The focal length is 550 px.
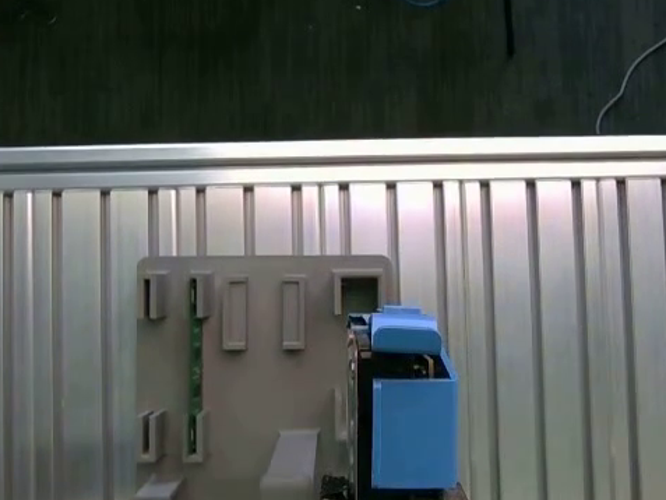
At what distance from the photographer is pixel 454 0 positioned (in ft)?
4.308

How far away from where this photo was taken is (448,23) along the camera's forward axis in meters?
1.310

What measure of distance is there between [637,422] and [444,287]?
200mm

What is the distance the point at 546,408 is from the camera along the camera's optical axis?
0.449 m

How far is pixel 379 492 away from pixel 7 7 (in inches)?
60.85

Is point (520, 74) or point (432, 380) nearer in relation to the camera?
point (432, 380)

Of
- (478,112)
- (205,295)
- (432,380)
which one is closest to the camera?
(432,380)

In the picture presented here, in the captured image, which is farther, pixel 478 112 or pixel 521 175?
pixel 478 112

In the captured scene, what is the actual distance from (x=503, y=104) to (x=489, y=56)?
0.119 metres

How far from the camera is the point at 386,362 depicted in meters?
0.133

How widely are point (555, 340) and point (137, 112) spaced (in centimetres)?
113.6

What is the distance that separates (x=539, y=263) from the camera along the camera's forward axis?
457 millimetres

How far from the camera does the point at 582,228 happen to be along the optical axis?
45.9cm

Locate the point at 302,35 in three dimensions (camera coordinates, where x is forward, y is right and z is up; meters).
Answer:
(1.311, -0.071, 0.502)

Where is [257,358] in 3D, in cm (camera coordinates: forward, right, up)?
(44.3, -6.0, -8.7)

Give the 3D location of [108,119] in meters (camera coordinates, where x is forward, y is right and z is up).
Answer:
(1.306, -0.518, 0.301)

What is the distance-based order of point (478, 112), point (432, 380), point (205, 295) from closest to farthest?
point (432, 380) < point (205, 295) < point (478, 112)

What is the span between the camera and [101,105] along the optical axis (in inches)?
51.51

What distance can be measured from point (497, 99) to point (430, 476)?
4.262 feet

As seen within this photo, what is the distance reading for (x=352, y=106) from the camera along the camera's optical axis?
4.263 feet

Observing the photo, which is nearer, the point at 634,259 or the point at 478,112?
the point at 634,259

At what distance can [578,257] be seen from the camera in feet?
1.500

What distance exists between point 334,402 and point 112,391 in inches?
7.12
